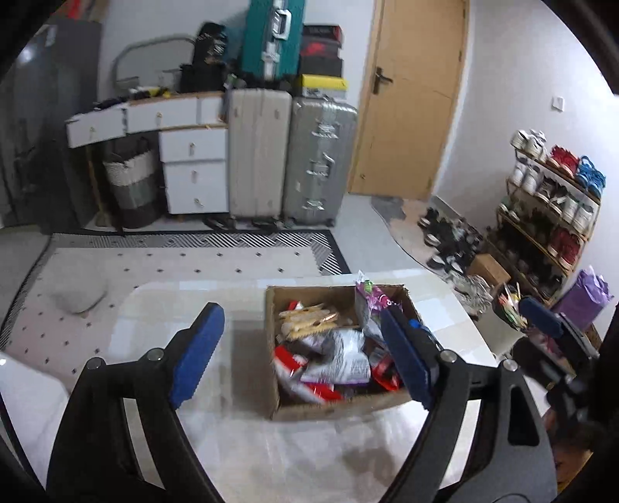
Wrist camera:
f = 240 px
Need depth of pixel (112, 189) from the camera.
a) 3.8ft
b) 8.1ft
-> a
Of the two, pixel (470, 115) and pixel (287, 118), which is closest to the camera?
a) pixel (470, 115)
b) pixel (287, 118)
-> b
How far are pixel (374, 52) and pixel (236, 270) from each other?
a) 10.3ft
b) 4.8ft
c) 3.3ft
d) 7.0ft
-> d
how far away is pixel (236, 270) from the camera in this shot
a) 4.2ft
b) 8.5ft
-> a
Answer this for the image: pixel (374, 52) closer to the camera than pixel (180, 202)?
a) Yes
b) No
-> b
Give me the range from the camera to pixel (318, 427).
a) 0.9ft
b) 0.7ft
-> a
